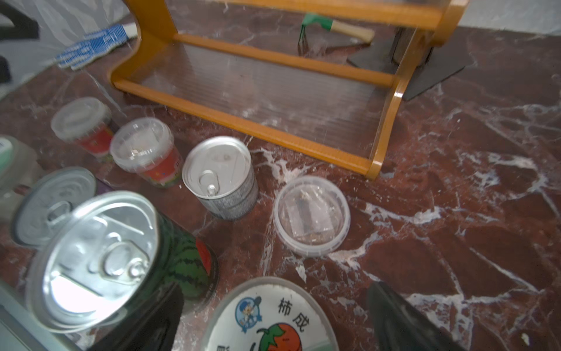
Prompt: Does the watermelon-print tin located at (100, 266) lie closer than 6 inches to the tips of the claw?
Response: yes

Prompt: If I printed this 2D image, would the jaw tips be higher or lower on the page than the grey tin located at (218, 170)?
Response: lower

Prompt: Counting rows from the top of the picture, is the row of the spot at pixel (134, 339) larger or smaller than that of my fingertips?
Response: larger

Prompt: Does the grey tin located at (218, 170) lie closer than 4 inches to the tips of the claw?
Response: no

